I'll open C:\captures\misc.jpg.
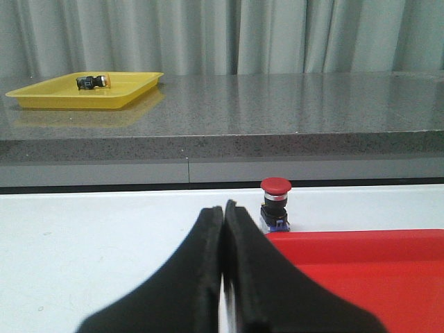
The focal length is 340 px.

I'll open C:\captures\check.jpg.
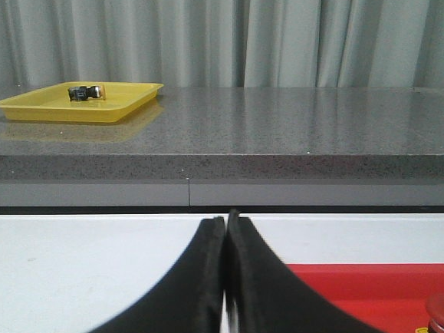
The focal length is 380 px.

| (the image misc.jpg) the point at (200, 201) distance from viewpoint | 53.6 cm |
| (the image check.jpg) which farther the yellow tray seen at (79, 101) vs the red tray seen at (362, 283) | the yellow tray |
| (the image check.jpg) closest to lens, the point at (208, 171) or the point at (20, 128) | the point at (208, 171) |
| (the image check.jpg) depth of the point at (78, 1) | 104.4 cm |
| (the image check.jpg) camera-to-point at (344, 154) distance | 53.9 cm |
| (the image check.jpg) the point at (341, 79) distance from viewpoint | 110.8 cm |
